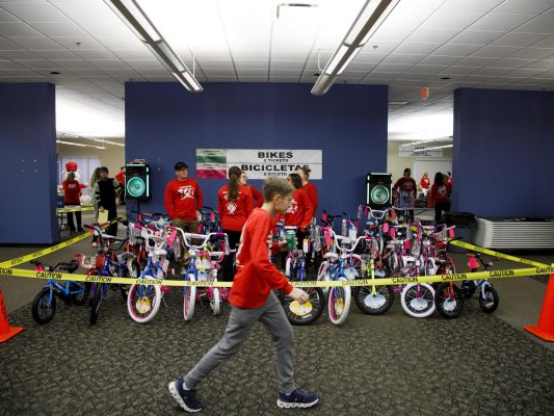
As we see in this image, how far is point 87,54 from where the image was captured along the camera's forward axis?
547 cm

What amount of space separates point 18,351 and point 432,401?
122 inches

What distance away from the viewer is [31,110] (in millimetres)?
7278

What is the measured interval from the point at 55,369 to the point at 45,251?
4.96ft

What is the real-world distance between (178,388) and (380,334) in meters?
1.94

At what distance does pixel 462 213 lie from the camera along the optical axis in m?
7.05

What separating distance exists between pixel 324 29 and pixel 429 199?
40.5ft

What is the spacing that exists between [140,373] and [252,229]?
59.5 inches

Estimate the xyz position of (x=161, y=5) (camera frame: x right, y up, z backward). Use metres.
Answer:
(-1.16, 2.03, -3.92)

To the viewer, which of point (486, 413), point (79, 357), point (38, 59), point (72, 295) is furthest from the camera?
point (38, 59)

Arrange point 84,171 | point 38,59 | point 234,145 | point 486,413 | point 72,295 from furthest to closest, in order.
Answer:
point 84,171 → point 234,145 → point 38,59 → point 72,295 → point 486,413

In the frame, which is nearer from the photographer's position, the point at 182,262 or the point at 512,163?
the point at 182,262

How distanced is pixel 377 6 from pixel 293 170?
15.4ft

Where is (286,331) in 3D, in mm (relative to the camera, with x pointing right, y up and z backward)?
(53, -699, -2225)

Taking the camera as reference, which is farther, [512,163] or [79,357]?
[512,163]

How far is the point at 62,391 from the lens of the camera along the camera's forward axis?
2530 mm

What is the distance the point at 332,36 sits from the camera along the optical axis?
187 inches

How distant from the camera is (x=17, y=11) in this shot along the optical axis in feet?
13.3

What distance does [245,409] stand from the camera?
7.71 feet

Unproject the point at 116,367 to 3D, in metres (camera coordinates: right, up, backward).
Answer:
(-1.17, -1.16, -2.85)

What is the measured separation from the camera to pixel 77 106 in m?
9.83

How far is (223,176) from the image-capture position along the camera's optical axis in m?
7.30
